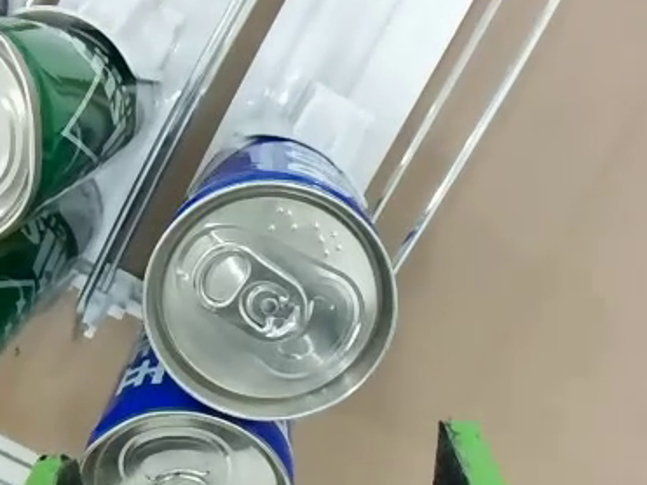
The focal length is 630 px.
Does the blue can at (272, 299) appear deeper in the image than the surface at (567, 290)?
no
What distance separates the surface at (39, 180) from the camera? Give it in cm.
11.6 centimetres
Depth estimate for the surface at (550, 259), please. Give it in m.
0.281 metres
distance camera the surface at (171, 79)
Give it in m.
0.237 metres
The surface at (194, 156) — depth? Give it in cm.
24.7 centimetres
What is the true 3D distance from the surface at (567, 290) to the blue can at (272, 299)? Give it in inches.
8.1 inches
